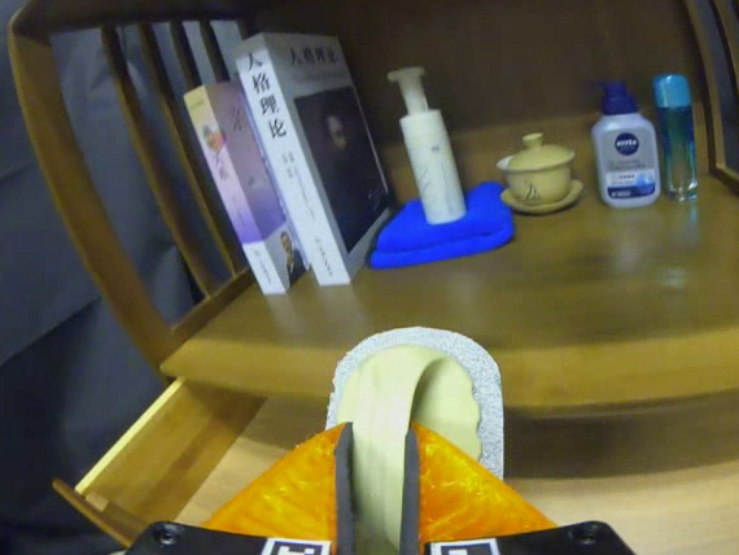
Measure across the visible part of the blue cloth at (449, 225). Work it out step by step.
Real size ≈ 12.8 cm
Endpoints: (375, 244), (509, 211)
Size in pixels = √((509 - 375)² + (244 - 211)²) = 138 px
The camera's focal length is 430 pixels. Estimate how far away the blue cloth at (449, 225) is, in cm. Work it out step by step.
Distance from the camera = focal length × real size / size in pixels = 430 × 12.8 / 138 = 39.9 cm
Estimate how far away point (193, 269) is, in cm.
38.8
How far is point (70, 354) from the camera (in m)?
0.675
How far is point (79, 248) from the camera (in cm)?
27.0
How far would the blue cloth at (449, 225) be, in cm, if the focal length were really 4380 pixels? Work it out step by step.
Distance from the camera = focal length × real size / size in pixels = 4380 × 12.8 / 138 = 406.3 cm
